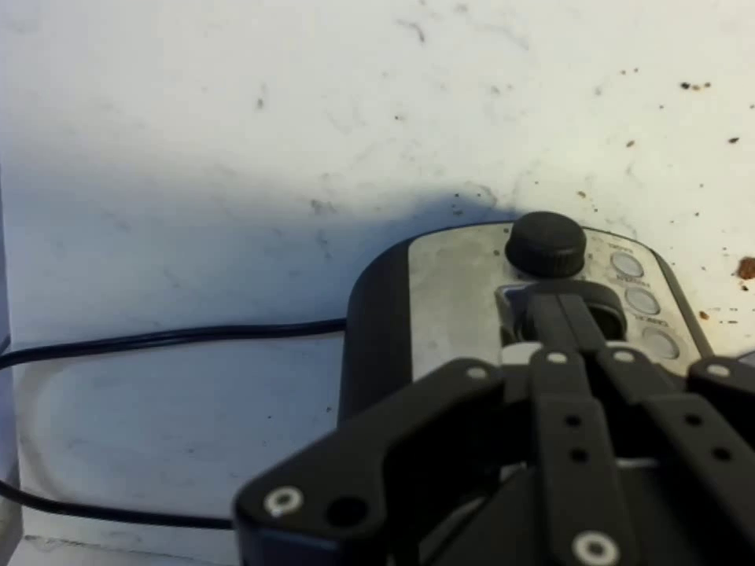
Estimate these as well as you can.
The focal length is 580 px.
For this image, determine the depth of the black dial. 193 mm
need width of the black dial 26 mm
